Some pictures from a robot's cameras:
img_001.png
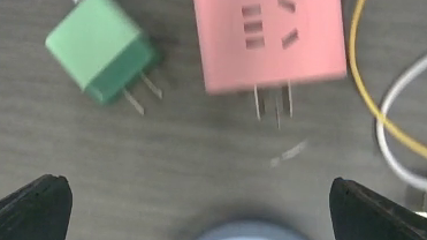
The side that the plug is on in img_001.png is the left.
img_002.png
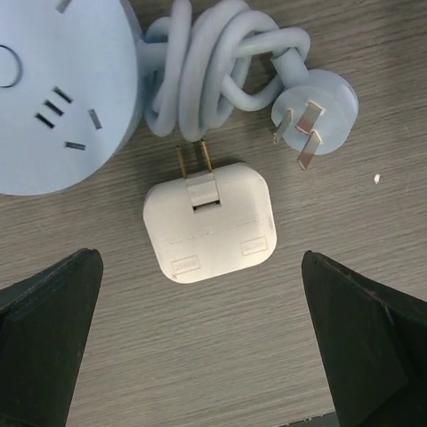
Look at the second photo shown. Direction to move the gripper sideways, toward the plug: right.
